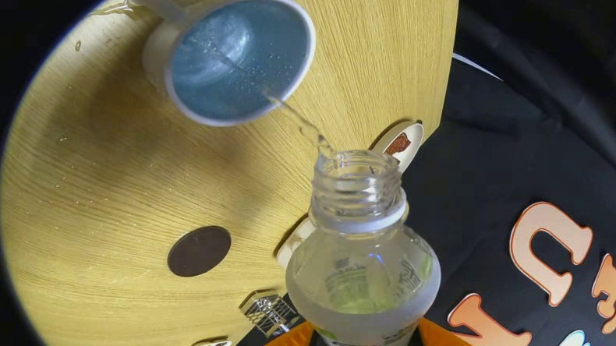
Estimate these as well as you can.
So how far away from us is the dark round coaster at (199, 251) in this picture? Give it in mm. Roughly is fine. Approximately 339 millimeters.
So how far away from us is the spot at pixel (527, 165) in this picture? Give it in mm. Roughly is fine. Approximately 573 millimeters.
So how far away from us is the spot at pixel (309, 27) in this picture? Give it in mm. Roughly is fine. Approximately 113 millimeters.
So how far away from us is the spot at pixel (335, 291) in this picture? Give it in mm. Roughly is fine. Approximately 78 millimeters.
So how far away from us is the spot at pixel (276, 134) in this picture? Give it in mm. Roughly is fine. Approximately 315 millimeters.
So how far away from us is the spot at pixel (556, 223) in this picture? Give it in mm. Roughly is fine. Approximately 458 millimeters.
i need the depth for the spot at pixel (271, 212)
Give it in mm. Roughly is fine. 415 millimeters.
distance the dark round coaster at (199, 251) and the spot at pixel (335, 291)
Give it in mm. Roughly is fine. Somewhere around 323 millimeters.
